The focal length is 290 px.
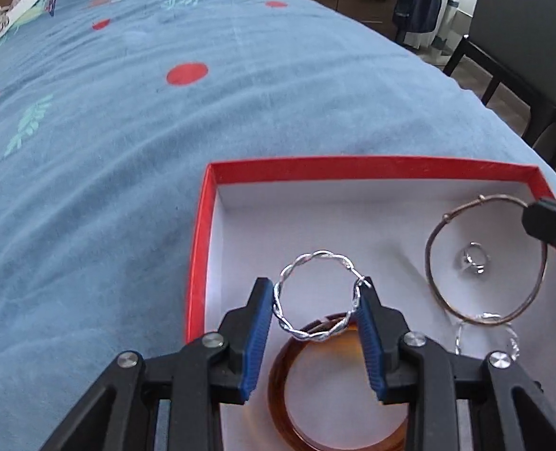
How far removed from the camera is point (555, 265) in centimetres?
11.6

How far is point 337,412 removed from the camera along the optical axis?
0.351 ft

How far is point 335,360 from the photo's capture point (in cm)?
12.0

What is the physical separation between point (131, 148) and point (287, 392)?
0.18m

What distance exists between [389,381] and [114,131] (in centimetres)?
24.1

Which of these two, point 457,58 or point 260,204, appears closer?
point 260,204

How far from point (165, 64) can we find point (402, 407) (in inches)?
13.85

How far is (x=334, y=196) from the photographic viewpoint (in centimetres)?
15.0

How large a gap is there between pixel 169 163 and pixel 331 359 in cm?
15.1

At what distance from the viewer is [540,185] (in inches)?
4.97

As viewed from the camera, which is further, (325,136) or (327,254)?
(325,136)

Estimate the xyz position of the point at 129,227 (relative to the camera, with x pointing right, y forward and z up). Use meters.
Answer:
(-0.087, 0.155, -0.002)

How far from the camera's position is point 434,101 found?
0.23 meters

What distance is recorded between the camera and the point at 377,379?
0.07 m

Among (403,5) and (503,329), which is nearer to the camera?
(503,329)

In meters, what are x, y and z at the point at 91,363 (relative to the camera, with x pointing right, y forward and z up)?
(-0.096, 0.113, -0.069)

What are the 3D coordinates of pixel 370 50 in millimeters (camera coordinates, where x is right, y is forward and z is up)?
(106, 290, 209)

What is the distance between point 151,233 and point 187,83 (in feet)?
0.52

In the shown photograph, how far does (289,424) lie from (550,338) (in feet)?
0.52

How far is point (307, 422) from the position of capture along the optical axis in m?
0.10

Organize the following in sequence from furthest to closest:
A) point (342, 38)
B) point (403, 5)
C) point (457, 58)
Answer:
1. point (403, 5)
2. point (457, 58)
3. point (342, 38)

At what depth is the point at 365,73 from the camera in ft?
0.81

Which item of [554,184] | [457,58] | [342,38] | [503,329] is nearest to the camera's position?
[503,329]
